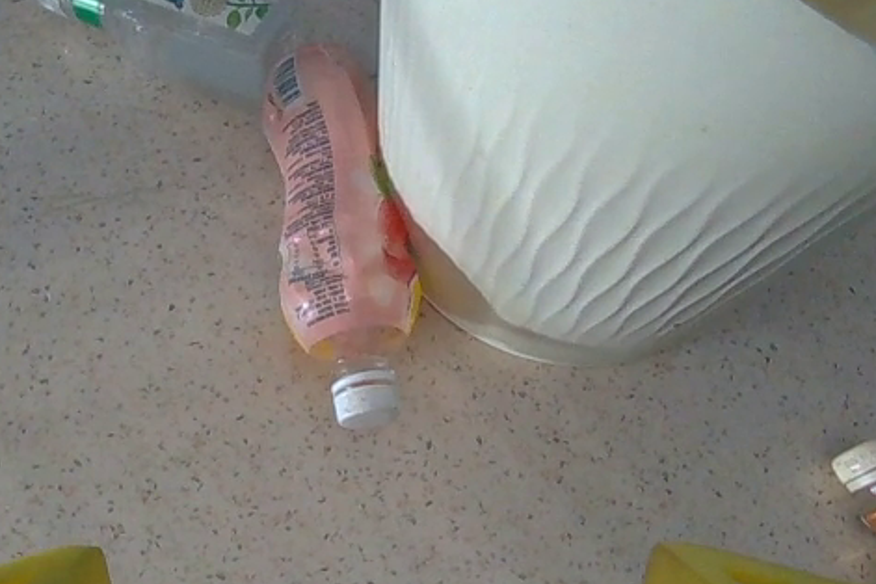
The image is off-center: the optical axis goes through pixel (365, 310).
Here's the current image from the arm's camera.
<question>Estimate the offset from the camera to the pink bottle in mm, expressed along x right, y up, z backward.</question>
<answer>-8, 18, -336</answer>
